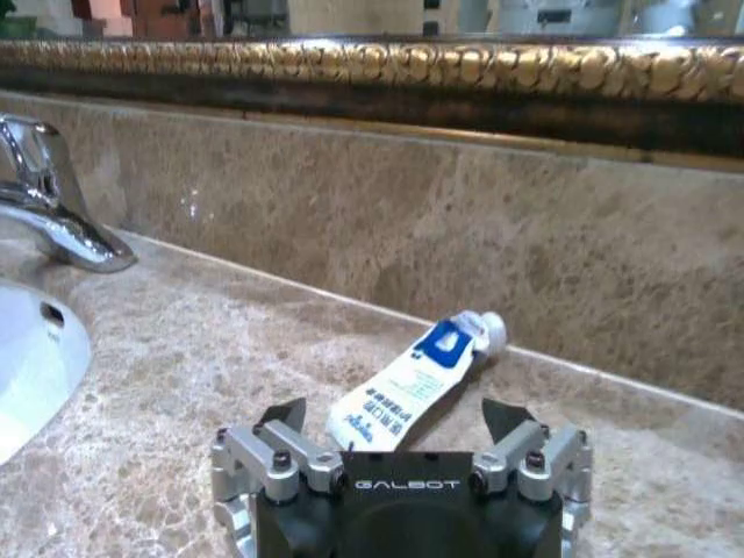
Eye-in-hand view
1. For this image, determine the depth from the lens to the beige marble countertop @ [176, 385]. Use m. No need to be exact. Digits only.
0.28
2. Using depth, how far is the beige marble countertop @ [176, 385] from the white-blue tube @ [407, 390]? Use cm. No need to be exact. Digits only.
17
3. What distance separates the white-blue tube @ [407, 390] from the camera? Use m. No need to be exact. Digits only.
0.25
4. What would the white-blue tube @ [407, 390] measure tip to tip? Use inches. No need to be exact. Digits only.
6
